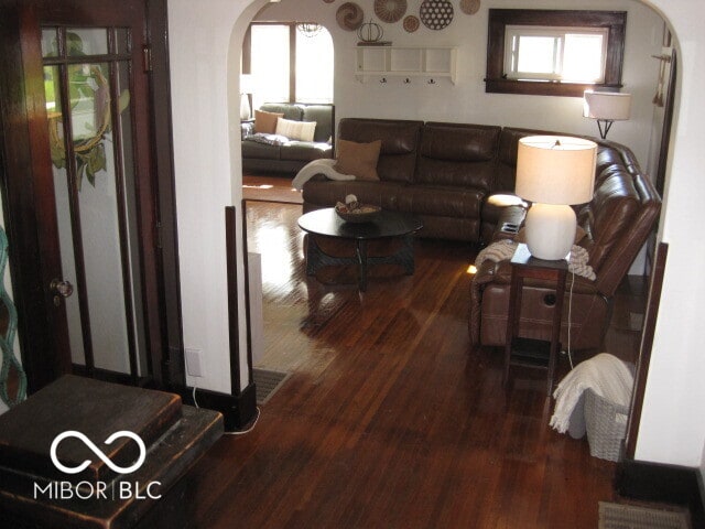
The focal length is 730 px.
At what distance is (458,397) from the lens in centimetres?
396

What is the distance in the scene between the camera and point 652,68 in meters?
6.82

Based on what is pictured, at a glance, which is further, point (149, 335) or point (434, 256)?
point (434, 256)

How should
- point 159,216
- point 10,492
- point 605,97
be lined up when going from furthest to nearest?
point 605,97 → point 159,216 → point 10,492

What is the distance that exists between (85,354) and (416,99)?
544 cm

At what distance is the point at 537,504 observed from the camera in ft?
9.93

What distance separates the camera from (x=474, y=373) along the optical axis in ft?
14.0

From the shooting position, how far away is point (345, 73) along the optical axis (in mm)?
7863

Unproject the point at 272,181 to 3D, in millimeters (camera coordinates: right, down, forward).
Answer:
(-1044, -1087, 9602)

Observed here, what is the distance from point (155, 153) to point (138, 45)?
0.46 m

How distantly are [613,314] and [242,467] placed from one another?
3.07 m

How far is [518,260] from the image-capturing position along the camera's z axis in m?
3.99

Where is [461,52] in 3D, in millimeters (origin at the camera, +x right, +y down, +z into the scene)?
(1088, -2126, 7367)

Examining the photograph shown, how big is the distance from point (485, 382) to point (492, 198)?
9.41 feet

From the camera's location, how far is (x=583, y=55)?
707cm

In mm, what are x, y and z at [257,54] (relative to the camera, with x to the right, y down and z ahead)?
(-1418, -3124, 10938)

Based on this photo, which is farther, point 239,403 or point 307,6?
point 307,6

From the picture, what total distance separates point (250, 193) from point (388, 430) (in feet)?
18.7

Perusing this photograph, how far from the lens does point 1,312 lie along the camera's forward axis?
8.00 ft

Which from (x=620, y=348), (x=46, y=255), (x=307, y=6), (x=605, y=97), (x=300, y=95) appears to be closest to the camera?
(x=46, y=255)

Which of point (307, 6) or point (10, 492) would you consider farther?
point (307, 6)

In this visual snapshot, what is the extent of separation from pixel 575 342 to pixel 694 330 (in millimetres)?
1559

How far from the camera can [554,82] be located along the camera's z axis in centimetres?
714
